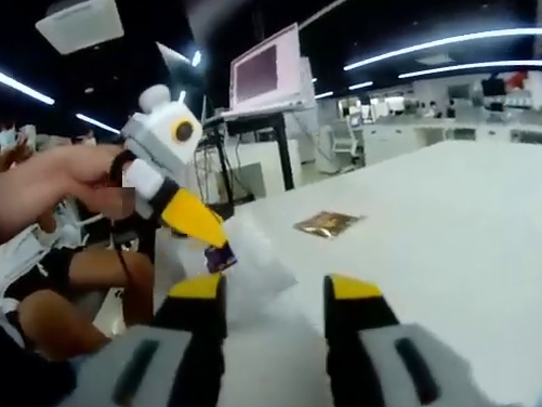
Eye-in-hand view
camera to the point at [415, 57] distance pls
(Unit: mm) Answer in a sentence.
As far as I can tell, the point at [415, 57] is 3564 mm from the camera.
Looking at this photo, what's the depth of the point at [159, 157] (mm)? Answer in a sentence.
Looking through the camera, the point at [159, 157] is about 210 mm away.
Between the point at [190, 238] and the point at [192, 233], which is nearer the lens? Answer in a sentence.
In the depth comparison of the point at [192, 233] and the point at [190, 238], the closer one is the point at [192, 233].
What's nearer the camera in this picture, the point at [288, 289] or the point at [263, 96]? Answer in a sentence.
When the point at [288, 289] and the point at [263, 96] are compared by distance to the camera, the closer is the point at [288, 289].
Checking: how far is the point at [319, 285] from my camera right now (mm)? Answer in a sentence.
The camera depth at the point at [319, 285] is 173 mm.
